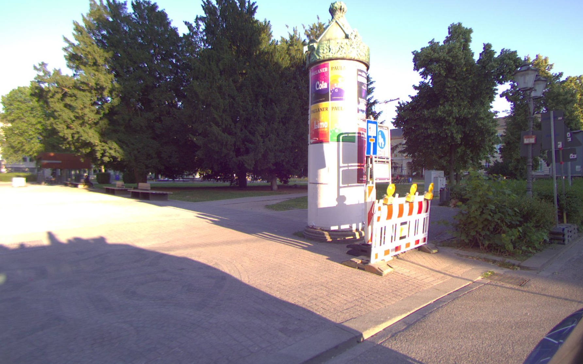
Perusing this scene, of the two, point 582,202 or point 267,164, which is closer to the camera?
point 582,202

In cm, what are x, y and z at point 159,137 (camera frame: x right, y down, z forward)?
(-1061, -345, 2620)

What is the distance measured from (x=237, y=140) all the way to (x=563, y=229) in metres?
16.8

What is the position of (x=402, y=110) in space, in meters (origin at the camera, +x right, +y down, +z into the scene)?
(8.89, -5.56, 25.90)

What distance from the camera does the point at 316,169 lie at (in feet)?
23.8

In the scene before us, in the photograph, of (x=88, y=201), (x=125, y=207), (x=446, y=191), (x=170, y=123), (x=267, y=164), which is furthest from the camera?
(x=170, y=123)

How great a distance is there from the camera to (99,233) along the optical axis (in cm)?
710

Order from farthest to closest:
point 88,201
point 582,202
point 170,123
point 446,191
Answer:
1. point 170,123
2. point 446,191
3. point 88,201
4. point 582,202

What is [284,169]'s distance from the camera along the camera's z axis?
24276mm

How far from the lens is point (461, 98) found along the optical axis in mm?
24065

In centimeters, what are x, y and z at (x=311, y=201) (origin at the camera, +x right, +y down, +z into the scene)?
(46, 42, 745)

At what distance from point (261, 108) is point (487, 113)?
15.7 meters

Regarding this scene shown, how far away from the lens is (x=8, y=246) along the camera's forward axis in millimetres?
5963

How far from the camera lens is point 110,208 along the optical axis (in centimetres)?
1212

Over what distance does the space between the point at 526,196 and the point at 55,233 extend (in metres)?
10.3

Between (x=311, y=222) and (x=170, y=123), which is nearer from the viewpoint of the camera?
(x=311, y=222)

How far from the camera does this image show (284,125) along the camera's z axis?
2153 centimetres

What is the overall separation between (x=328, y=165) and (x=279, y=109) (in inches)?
554

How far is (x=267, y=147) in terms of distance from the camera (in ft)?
65.5

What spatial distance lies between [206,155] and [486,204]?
65.7ft

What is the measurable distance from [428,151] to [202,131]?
22.5m

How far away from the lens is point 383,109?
1016 inches

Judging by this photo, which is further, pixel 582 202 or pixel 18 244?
pixel 582 202
